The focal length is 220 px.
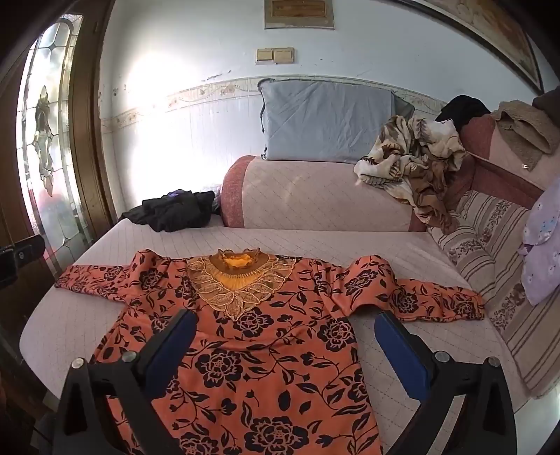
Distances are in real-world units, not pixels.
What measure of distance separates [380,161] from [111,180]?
4.671 feet

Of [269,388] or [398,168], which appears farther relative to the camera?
[398,168]

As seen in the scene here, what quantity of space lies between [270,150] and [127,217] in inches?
26.77

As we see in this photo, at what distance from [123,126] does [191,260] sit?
1.057 metres

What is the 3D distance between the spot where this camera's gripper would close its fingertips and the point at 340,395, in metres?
0.221

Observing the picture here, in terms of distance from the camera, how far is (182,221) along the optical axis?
671mm

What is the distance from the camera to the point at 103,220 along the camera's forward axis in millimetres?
941

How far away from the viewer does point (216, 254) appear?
55.7 centimetres

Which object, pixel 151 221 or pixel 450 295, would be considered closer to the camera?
pixel 450 295

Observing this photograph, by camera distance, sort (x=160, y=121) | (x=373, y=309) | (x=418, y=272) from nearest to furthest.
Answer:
1. (x=373, y=309)
2. (x=418, y=272)
3. (x=160, y=121)

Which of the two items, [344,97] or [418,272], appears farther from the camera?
[344,97]

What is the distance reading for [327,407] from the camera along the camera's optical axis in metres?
0.229

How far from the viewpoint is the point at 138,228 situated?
699 mm

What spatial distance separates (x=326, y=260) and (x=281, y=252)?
0.410ft

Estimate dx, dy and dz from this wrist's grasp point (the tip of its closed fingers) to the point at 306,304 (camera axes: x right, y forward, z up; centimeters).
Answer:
(4.3, 28.9, -7.9)

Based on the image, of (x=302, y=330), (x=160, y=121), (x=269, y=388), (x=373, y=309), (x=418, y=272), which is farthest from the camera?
(x=160, y=121)

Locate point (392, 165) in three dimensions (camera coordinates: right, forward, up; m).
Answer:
(0.379, 0.648, 0.283)

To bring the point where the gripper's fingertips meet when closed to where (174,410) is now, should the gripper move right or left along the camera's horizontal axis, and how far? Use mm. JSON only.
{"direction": "left", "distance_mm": 154}

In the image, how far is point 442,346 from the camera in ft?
0.958

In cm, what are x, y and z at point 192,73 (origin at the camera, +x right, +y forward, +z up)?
(-44.8, 72.4, 84.4)

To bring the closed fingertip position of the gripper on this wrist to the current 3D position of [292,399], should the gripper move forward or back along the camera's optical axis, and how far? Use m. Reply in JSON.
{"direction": "forward", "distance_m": 0.114}

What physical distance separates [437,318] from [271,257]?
0.422 meters

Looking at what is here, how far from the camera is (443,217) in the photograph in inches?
22.14

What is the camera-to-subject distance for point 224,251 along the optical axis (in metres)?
0.575

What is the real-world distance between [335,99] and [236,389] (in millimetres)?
944

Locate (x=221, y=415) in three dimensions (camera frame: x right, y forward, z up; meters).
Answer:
(-0.085, 0.214, -0.228)

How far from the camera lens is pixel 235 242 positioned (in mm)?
648
